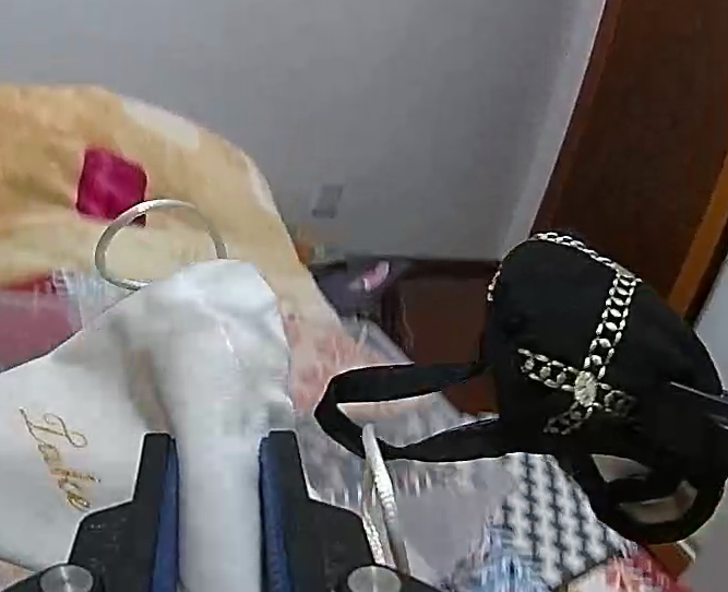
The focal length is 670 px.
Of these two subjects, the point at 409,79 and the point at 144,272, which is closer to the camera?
the point at 144,272

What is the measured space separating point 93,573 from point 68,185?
0.68 meters

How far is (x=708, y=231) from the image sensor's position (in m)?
1.24

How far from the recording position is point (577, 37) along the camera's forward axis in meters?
2.20

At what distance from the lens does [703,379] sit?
0.18 meters

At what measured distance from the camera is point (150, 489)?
9.8 cm

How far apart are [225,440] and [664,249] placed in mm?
2127

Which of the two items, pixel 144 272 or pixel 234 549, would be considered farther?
pixel 144 272

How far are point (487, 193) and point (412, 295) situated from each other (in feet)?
1.60

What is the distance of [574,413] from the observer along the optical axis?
17.7cm

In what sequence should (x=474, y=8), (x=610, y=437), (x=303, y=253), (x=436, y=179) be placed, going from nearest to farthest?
(x=610, y=437) < (x=303, y=253) < (x=474, y=8) < (x=436, y=179)

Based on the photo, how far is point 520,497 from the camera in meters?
0.45

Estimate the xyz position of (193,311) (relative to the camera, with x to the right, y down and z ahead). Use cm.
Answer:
(-3.4, 0.3, 13.1)

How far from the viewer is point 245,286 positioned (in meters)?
0.14

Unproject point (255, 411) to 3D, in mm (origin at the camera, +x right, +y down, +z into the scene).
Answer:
(-19, 21, 119)

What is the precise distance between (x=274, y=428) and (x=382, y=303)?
1.66 metres

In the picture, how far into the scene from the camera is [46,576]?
7.4cm
